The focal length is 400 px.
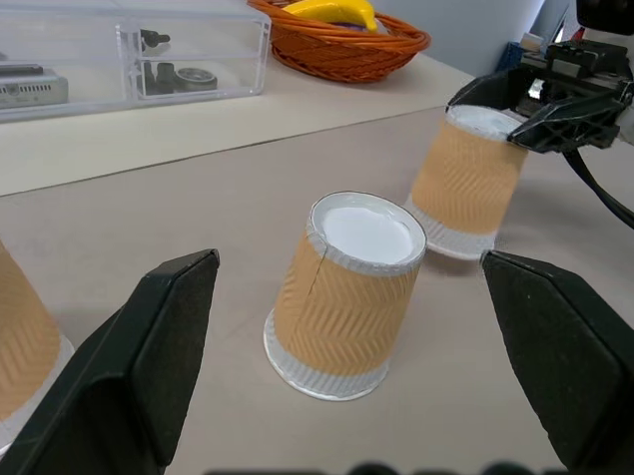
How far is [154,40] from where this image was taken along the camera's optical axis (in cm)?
37.4

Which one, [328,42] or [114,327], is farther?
[328,42]

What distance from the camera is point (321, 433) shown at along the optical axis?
0.177m

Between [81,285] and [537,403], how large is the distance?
0.223 meters

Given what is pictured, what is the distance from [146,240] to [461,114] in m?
0.223

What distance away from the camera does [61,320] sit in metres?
0.197

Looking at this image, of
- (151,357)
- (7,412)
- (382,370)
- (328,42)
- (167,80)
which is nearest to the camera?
(151,357)

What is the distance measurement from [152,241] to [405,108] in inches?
16.15

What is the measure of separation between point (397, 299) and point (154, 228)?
17.6 cm

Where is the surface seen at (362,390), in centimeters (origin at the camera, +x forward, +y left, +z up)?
(19.7, -2.3, -7.7)

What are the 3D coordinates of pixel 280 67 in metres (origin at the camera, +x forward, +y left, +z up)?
(0.576, 0.054, 0.250)

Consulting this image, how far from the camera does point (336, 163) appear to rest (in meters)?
0.382

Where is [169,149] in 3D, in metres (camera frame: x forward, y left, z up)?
(0.348, 0.131, 0.078)

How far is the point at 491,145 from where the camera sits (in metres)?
0.241

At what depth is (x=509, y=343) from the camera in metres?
0.091

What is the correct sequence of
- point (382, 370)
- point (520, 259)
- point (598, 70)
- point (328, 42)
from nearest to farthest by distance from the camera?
point (520, 259), point (382, 370), point (598, 70), point (328, 42)

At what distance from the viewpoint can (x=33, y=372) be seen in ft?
0.502

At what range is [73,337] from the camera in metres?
0.191

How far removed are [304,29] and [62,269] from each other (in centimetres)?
42.4

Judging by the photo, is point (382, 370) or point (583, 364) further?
point (382, 370)

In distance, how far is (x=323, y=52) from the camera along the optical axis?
0.530 meters

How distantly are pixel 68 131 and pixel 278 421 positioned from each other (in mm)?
316
